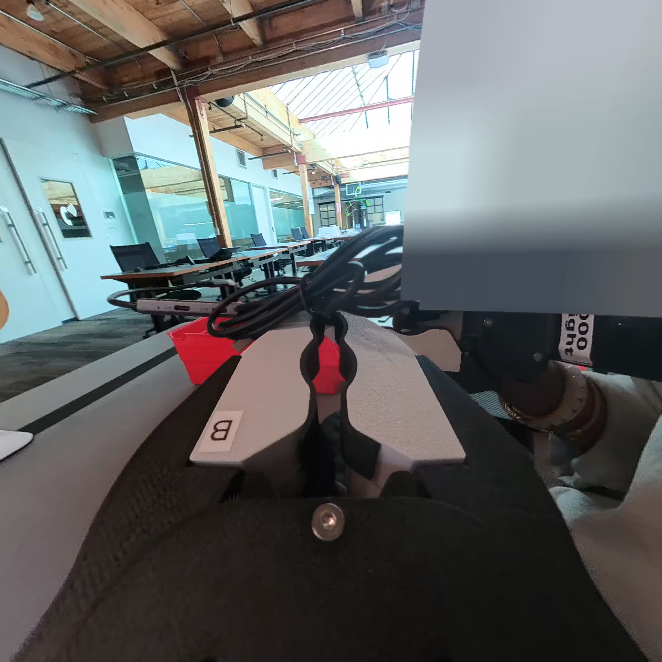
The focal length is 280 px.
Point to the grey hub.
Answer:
(179, 307)

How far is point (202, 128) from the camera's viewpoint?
13.473 ft

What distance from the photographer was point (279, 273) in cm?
483.4

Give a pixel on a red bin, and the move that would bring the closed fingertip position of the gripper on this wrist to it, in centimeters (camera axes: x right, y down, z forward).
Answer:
(204, 347), offset (-20.3, 3.2, 29.1)

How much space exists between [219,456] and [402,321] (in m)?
0.158

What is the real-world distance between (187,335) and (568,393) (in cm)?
47.6

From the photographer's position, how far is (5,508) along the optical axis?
0.283 m

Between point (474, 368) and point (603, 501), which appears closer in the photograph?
point (474, 368)

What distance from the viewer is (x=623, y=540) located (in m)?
0.179

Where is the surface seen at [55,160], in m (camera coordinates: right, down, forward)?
(-3.936, -2.440, 3.966)

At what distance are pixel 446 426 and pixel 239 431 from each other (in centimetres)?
5.5

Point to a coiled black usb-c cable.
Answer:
(308, 290)

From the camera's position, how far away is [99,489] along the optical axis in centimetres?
29.4

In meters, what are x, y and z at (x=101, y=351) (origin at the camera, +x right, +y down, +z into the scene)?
(-2.350, 0.210, 2.849)

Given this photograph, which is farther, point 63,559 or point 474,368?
point 63,559

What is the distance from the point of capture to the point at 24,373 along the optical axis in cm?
248.7

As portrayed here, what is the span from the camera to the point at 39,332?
3784mm

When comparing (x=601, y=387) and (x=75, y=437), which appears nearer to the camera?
(x=601, y=387)

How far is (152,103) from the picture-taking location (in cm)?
414.1

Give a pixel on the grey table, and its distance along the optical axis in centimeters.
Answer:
(89, 412), 44.4 centimeters

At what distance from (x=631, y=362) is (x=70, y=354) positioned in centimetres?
395.5
